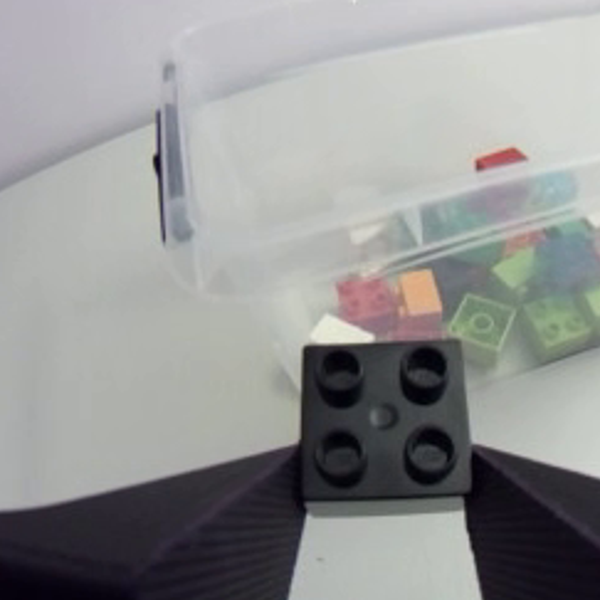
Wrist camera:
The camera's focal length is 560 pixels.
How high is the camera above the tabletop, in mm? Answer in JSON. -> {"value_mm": 282}
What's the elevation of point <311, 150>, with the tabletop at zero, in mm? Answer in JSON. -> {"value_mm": 86}
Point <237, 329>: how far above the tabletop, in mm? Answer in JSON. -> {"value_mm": 0}
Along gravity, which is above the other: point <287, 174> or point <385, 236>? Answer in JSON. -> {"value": "point <385, 236>"}
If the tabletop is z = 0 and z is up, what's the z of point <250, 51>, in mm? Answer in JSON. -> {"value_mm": 157}
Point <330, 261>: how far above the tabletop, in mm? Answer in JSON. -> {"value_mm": 167}
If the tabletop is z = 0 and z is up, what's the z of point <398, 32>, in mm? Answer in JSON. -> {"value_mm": 148}
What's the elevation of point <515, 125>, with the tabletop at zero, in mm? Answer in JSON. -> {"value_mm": 69}
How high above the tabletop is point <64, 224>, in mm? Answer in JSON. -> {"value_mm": 0}
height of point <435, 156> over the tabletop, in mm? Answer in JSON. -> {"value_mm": 57}
